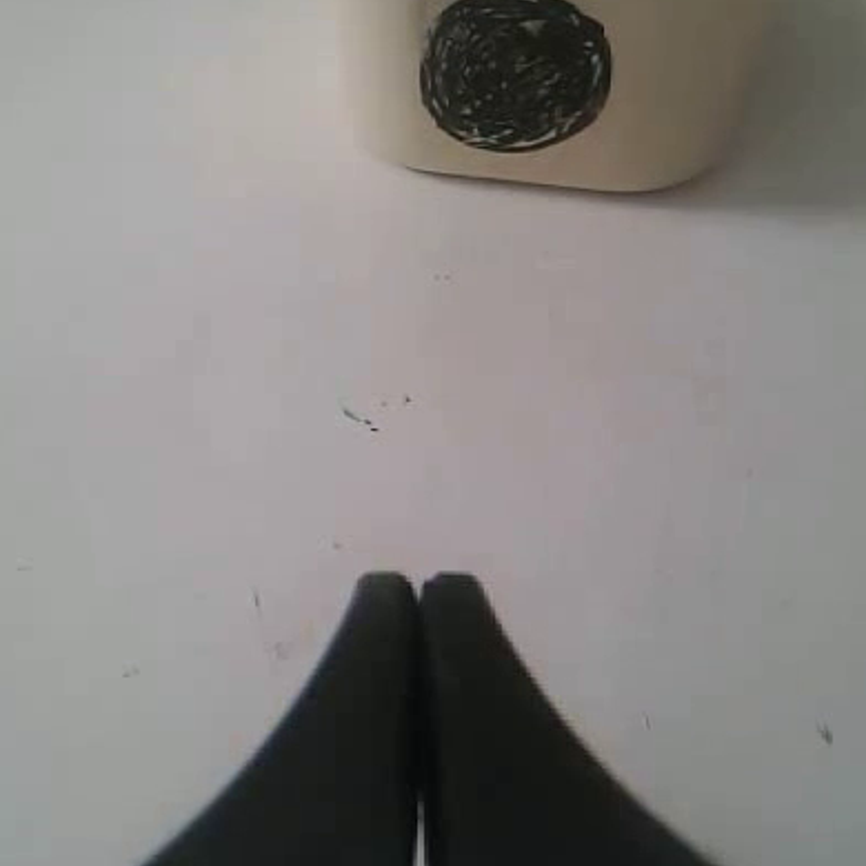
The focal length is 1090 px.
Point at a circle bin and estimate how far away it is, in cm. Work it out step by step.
Pixel: (547, 32)
Endpoints: (338, 34), (760, 34)
Apparent size = 760 - 338 = 422 px
Real size ≈ 14.8 cm
Distance from the camera = focal length × real size / apparent size = 1090 × 14.8 / 422 = 38.2 cm
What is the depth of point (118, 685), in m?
0.264
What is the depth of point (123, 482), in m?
0.312
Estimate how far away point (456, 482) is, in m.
0.314
